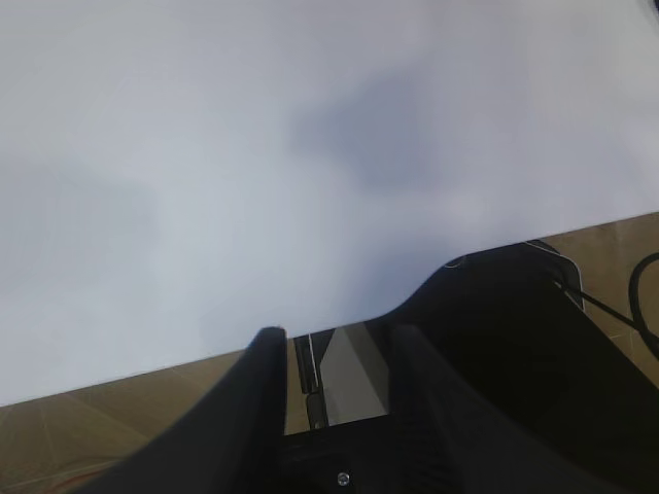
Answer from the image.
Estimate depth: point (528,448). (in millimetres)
About 71 millimetres.
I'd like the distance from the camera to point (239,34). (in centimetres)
Close to 27.5 centimetres.
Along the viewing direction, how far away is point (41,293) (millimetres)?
I'd say 275 millimetres.
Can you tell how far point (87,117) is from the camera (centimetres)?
Around 27.0 centimetres.
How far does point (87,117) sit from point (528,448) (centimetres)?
Roughly 26.9 centimetres in a straight line.
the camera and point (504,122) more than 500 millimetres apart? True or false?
False
